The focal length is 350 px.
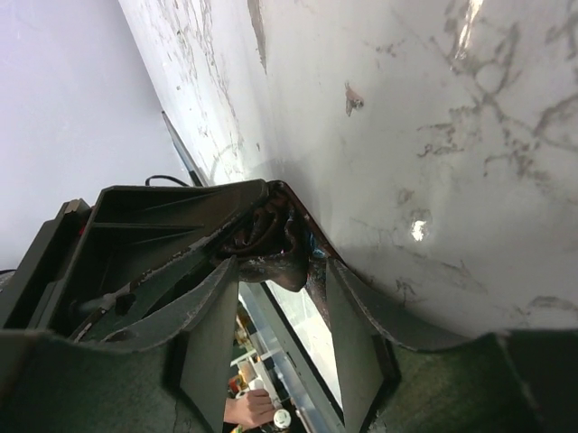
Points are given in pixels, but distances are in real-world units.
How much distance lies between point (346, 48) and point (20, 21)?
0.72 m

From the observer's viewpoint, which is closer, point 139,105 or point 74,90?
point 74,90

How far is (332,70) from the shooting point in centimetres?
9.1

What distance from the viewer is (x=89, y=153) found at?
0.75 meters

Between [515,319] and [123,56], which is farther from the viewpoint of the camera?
[123,56]

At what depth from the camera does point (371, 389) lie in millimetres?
72

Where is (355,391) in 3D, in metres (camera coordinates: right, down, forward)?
(0.018, 0.045, 0.090)

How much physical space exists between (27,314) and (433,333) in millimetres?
145

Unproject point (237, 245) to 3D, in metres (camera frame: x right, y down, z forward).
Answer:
(-0.023, 0.013, 0.159)

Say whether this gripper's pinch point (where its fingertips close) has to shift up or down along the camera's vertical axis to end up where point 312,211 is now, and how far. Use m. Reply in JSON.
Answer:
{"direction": "up", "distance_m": 0.023}

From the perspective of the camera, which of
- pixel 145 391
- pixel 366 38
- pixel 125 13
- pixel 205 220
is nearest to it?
pixel 145 391

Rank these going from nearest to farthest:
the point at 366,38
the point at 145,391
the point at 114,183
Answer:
1. the point at 145,391
2. the point at 366,38
3. the point at 114,183

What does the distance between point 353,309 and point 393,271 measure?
2.5 cm

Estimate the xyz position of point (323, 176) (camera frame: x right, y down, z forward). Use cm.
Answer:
(1.3, -1.5, 12.6)

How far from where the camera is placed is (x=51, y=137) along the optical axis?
698 millimetres

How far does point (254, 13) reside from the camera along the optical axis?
4.68 inches

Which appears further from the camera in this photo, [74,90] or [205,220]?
[74,90]

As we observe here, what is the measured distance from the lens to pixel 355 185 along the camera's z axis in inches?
4.22

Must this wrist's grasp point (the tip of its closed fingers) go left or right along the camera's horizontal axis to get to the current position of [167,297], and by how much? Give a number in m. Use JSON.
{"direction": "left", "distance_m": 0.049}

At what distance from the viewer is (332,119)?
0.335ft

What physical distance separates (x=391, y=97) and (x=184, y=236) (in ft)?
0.38

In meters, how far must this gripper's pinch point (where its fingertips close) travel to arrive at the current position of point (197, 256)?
0.04

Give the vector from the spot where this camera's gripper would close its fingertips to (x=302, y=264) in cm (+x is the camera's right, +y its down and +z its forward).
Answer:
(0.9, 0.0, 0.8)

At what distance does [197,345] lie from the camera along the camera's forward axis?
3.09 inches

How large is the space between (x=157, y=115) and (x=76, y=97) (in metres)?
0.16

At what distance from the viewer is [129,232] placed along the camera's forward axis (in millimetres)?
161

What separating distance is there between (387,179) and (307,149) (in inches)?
1.79
